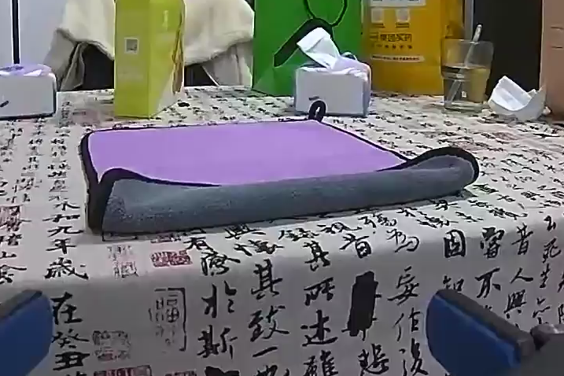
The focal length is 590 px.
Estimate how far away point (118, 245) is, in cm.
35.2
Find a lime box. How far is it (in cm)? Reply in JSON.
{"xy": [150, 47], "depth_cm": 75.8}
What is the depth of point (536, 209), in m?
0.411
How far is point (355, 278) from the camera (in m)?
0.349
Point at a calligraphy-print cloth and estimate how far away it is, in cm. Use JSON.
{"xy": [323, 303], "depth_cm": 34.8}
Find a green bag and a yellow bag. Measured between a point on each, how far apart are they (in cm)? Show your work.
Green bag: at (307, 12), depth ≈ 98.2 cm
Yellow bag: at (410, 4), depth ≈ 100.6 cm
Gap in the image plane ≈ 19.2 cm
Depth gap = 100.6 - 98.2 = 2.4 cm
Straight-line distance = sqrt(gap in the image plane^2 + depth gap^2) = sqrt(19.2^2 + 2.4^2) = 19.3 cm
